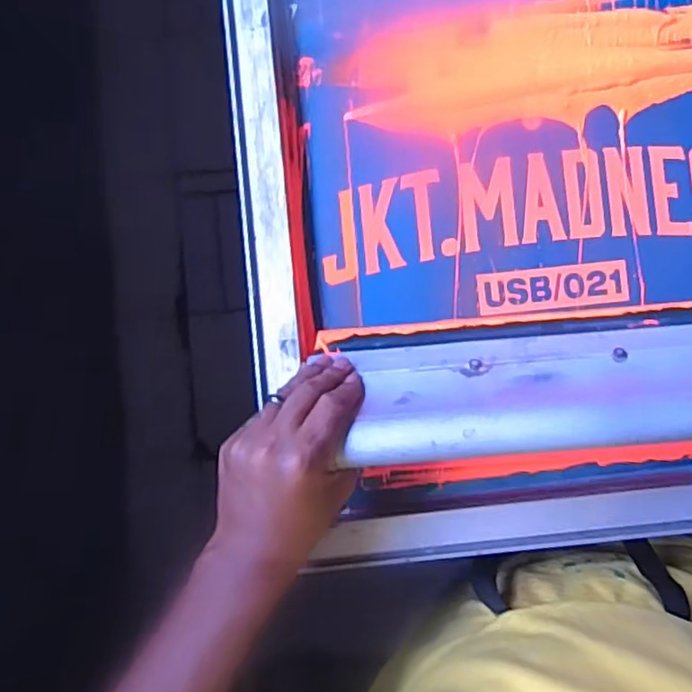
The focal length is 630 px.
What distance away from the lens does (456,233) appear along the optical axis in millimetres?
489

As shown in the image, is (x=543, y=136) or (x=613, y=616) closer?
(x=613, y=616)

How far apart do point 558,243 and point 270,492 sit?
0.904ft

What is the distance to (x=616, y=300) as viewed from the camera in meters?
0.463

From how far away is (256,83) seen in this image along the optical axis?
1.610 feet

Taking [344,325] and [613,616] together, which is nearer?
[613,616]

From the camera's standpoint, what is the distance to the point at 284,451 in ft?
1.282

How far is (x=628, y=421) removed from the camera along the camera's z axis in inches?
14.80

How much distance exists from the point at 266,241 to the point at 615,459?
31.6cm

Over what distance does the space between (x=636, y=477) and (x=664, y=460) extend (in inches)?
1.06

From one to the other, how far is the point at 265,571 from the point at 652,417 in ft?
0.838

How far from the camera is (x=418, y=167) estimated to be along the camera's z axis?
492 millimetres

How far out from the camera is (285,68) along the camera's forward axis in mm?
504

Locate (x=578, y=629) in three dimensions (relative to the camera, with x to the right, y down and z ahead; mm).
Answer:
(140, 169, 375)

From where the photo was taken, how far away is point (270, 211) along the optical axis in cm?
49.4

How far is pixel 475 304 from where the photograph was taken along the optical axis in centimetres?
48.9

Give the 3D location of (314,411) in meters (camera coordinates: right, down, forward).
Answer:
(-0.016, 0.039, 0.409)

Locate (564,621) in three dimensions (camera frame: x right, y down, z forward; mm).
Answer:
(137, 170, 390)

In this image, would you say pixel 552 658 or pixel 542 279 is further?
pixel 542 279

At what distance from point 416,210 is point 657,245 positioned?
0.633 feet

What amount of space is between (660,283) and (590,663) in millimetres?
273
